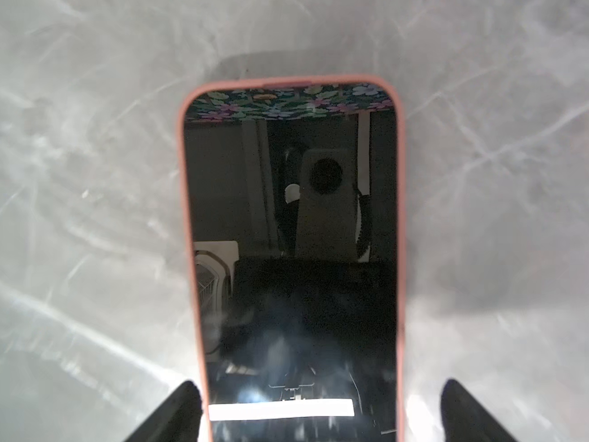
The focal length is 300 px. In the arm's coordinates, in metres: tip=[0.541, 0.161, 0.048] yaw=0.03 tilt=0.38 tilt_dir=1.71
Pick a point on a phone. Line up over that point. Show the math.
Phone: at (293, 267)
Where the gripper would land: (314, 362)
Error right in the image ≈ -0.008 m
Error up in the image ≈ 0.033 m
Image right, in the arm's axes = (cos(yaw), sin(yaw)) = (cos(0.03), sin(0.03)) = (1.000, 0.030)
Image up, in the arm's axes = (-sin(yaw), cos(yaw)) = (-0.030, 1.000)
Move = error right * image right + error up * image up = -0.008 * (1.000, 0.030) + 0.033 * (-0.030, 1.000) = (-0.009, 0.033) m
New position = tip + move = (0.541, 0.161) + (-0.009, 0.033) = (0.532, 0.194) m
Length of the move = sqrt((-0.009)^2 + 0.033^2) = 0.034 m
Lined up already (within 0.02 m)? 0.034 >= 0.02, so no
